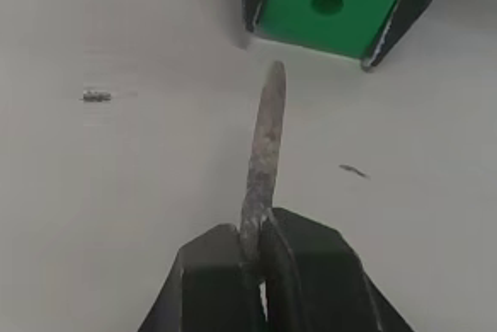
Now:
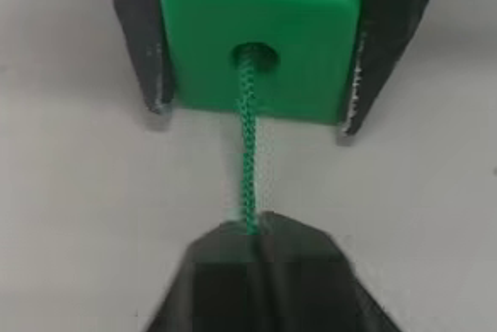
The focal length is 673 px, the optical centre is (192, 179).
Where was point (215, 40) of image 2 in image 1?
moved
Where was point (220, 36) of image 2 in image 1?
moved
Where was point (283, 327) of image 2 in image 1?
on the gripper
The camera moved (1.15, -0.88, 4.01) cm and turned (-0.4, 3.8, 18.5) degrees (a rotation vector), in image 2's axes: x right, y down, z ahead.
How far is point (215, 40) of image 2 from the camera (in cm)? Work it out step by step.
In image 1: it moved, so can't triangulate
Depth by eye ≈ 10.7 cm
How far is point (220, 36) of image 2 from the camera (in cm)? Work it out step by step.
In image 1: it moved, so can't triangulate
Depth by eye ≈ 10.6 cm
